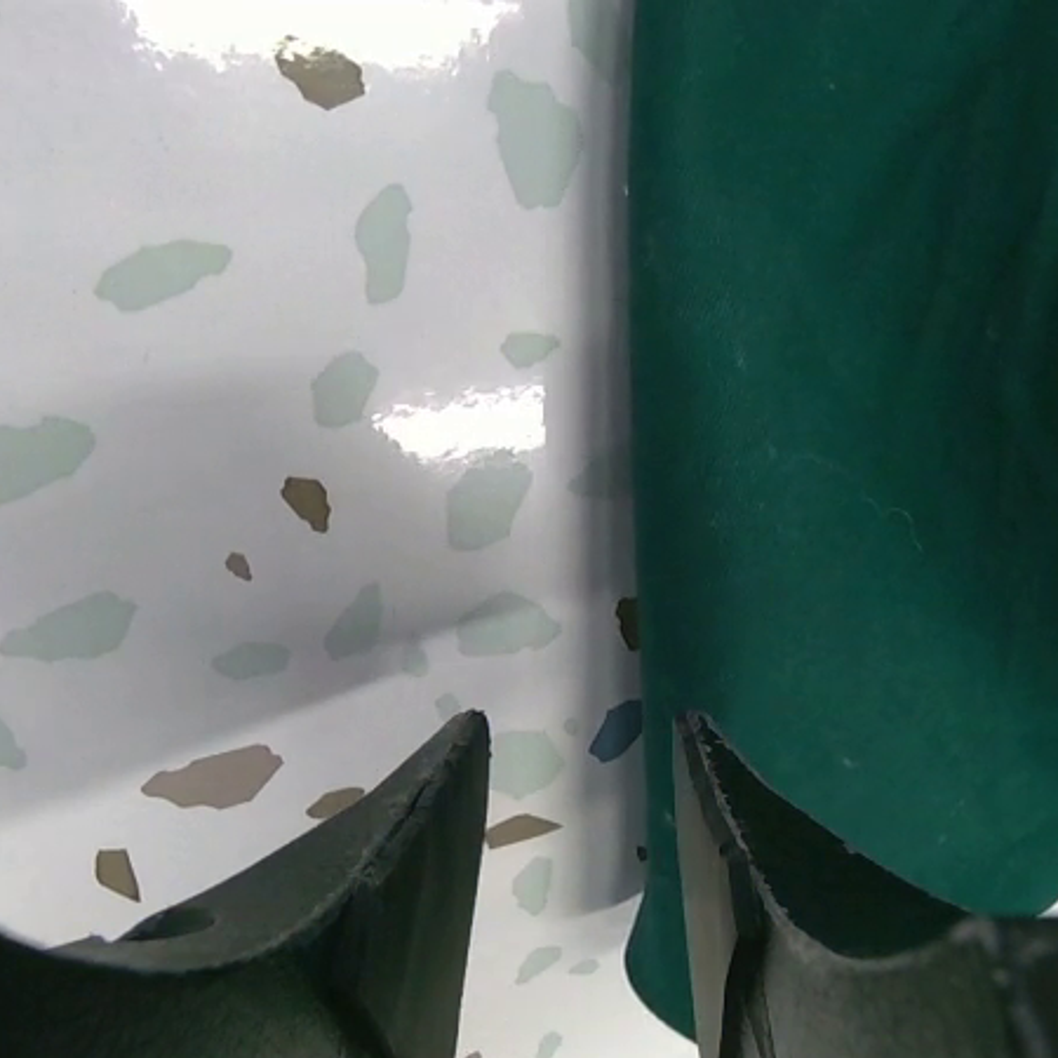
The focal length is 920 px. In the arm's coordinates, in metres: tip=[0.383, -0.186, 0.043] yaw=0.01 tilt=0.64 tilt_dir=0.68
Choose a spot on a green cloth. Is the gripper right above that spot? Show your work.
Green cloth: pixel (990, 311)
Where the gripper would land: (507, 640)
Gap right in the image ~ 0.106 m
Gap up in the image ~ 0.053 m
Image right, in the arm's axes = (cos(yaw), sin(yaw)) = (cos(0.01), sin(0.01)) = (1.000, 0.010)
Image up, in the arm's axes = (-sin(yaw), cos(yaw)) = (-0.010, 1.000)
Move = gap right * image right + gap up * image up = 0.106 * (1.000, 0.010) + 0.053 * (-0.010, 1.000) = (0.105, 0.054) m
Target = tip + move = (0.383, -0.186) + (0.105, 0.054) = (0.488, -0.132) m
Length of the move = sqrt(0.105**2 + 0.054**2) = 0.118 m
Lined up (within 0.02 m)? 0.118 >= 0.02, so no
